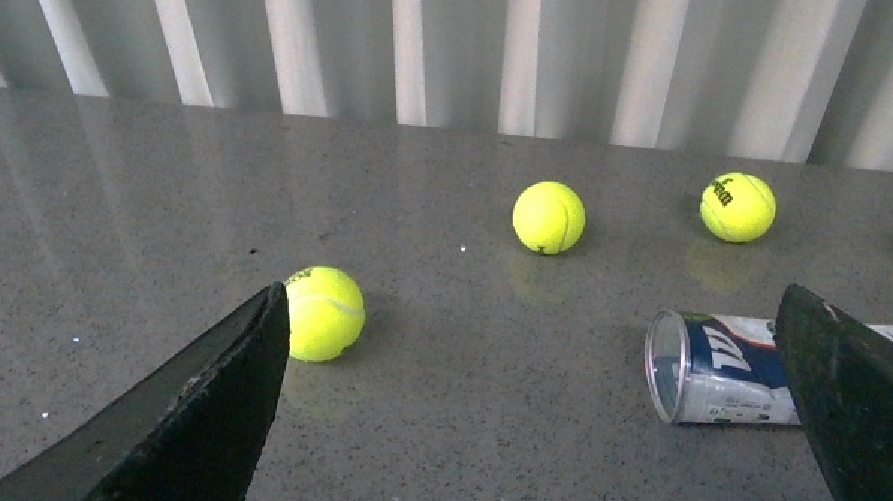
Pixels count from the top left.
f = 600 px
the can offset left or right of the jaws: 14.1 cm right.
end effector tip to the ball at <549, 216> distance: 43.3 cm.
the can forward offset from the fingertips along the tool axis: 18.2 cm.
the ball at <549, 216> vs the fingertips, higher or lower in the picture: Higher.
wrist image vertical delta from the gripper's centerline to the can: 21.2 cm down.
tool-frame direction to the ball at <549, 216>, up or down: Down.
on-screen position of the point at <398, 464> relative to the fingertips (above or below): Below.
